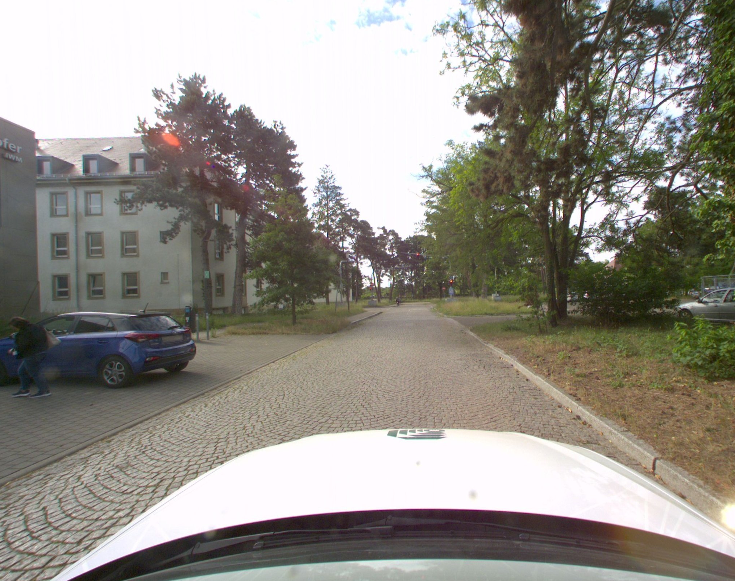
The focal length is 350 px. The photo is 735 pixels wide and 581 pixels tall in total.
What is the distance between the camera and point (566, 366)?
5.59m

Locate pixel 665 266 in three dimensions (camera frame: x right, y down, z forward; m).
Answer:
(9.50, -0.76, 10.06)

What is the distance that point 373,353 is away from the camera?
9617 mm

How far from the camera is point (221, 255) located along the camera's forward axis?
119 ft

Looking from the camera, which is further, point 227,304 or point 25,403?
point 227,304

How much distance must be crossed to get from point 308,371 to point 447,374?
2990 millimetres

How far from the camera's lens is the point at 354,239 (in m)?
65.0

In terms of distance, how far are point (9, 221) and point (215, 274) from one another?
54.7 ft

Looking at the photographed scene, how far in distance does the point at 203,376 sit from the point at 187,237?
87.6 feet

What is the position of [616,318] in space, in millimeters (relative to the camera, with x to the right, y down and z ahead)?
(9122, 996, 11764)

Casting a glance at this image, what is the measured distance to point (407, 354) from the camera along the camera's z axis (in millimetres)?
9316

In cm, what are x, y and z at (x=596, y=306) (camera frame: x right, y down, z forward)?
(831, 57, 1177)

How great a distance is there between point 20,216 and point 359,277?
49721 millimetres

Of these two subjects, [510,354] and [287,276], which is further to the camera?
[287,276]

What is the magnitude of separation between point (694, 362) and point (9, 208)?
25.8 metres

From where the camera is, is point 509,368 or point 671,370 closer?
point 671,370

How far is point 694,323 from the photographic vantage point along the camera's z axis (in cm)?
463

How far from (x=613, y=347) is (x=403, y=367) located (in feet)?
14.2

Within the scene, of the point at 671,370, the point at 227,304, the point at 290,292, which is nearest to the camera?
the point at 671,370

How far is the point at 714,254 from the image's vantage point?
157 inches

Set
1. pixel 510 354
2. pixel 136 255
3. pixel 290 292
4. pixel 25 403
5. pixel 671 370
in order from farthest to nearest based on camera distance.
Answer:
pixel 136 255 > pixel 290 292 > pixel 510 354 > pixel 25 403 > pixel 671 370

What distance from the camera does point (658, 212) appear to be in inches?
400

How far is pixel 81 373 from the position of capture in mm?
7649
